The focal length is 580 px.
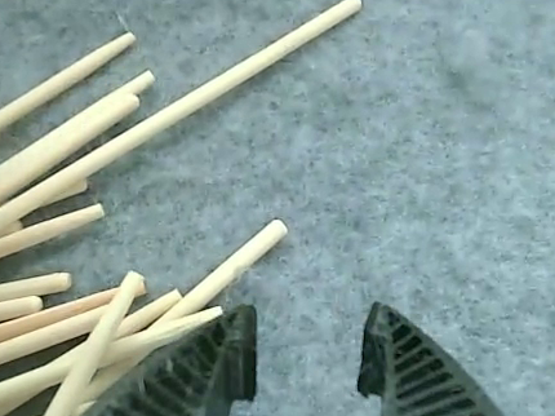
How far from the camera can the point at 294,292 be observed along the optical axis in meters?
0.166

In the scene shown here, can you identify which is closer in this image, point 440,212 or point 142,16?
point 440,212

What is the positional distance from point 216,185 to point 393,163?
0.055 meters

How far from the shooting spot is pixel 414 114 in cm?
18.7

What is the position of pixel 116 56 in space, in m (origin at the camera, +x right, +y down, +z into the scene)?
(-0.056, -0.052, 0.204)

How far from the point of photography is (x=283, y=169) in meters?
0.182

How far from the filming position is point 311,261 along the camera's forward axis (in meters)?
0.169

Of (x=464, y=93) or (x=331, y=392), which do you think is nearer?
(x=331, y=392)

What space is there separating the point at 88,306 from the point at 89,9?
112mm

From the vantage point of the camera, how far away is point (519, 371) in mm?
153

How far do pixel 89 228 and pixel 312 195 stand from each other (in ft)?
0.224

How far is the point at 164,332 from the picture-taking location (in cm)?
15.9

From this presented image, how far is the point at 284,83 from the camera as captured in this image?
195 millimetres

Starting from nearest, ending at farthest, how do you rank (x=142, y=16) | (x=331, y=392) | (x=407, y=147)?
1. (x=331, y=392)
2. (x=407, y=147)
3. (x=142, y=16)

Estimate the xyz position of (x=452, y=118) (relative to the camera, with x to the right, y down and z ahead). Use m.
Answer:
(0.056, -0.029, 0.185)

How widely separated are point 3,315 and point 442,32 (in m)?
0.164

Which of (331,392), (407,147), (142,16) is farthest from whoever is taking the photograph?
(142,16)

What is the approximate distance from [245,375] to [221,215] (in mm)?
67

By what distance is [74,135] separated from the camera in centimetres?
18.2

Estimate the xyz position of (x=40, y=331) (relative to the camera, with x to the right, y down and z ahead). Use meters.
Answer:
(-0.064, 0.033, 0.160)

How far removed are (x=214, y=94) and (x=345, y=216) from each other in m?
0.058

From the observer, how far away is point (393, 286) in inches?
6.48
